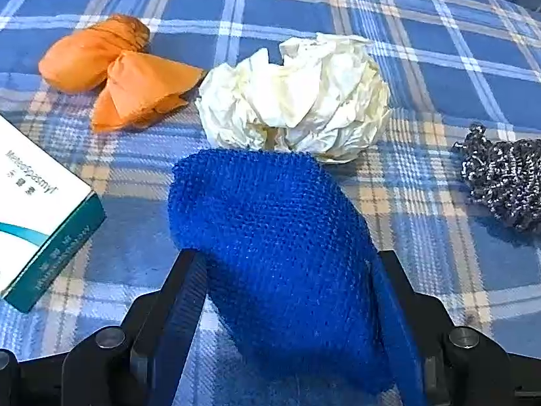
Question: What distance is the white medicine box seen at (x=2, y=198) from the camera at?
(A) 11.4 cm
(B) 18.7 cm
Answer: A

Question: Confirm or deny: the blue knitted cloth seen at (x=281, y=257) is wider than 10 cm.
(A) No
(B) Yes
Answer: A

Question: Give me the range from the camera to the steel wool scrubber seen at (x=531, y=185).
(A) 10.2 cm
(B) 14.3 cm
(C) 20.0 cm
Answer: B

